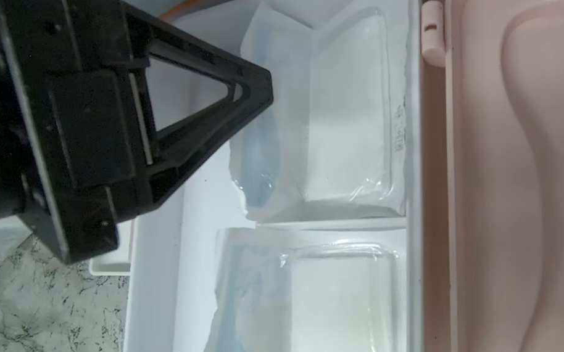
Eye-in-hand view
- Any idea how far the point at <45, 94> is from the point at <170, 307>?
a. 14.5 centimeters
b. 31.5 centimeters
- a
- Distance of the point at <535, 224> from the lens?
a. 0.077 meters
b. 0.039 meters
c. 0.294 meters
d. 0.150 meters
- d
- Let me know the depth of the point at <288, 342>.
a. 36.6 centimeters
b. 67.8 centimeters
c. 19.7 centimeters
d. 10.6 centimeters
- c
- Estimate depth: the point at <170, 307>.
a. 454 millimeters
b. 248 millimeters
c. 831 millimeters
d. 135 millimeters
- b
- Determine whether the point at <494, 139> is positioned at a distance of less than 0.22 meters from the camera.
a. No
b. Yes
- b
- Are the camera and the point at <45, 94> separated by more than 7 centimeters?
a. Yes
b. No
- a
